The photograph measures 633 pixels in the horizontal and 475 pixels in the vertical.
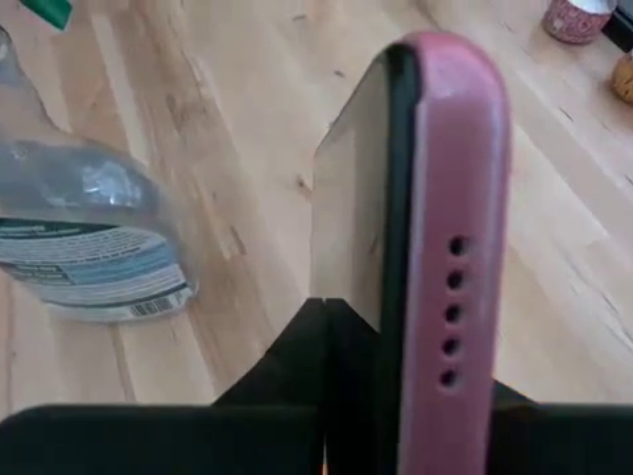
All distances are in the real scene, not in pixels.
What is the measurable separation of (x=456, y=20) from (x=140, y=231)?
45.1 centimetres

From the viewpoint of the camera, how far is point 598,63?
478 millimetres

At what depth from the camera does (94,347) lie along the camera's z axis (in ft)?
0.95

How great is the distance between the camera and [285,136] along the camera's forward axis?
1.287 ft

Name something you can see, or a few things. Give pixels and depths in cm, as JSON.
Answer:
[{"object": "smartphone", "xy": [443, 395], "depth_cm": 4.8}]

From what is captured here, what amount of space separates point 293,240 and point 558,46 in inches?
15.29

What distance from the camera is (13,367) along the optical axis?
0.911ft

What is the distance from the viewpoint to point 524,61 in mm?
470

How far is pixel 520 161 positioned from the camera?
0.40 m

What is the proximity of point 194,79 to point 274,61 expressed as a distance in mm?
84

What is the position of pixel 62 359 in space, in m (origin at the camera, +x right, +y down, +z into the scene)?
(-0.174, 0.084, 0.283)

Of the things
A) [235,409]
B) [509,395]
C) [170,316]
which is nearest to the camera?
[235,409]

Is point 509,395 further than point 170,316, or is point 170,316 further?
point 170,316

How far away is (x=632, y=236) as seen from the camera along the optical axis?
0.37 m

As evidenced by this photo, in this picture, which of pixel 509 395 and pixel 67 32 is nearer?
pixel 509 395

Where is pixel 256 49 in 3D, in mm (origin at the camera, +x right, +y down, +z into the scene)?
(-63, -197, 446)

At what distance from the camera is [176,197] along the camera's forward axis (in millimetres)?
353

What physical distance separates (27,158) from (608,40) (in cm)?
59.0
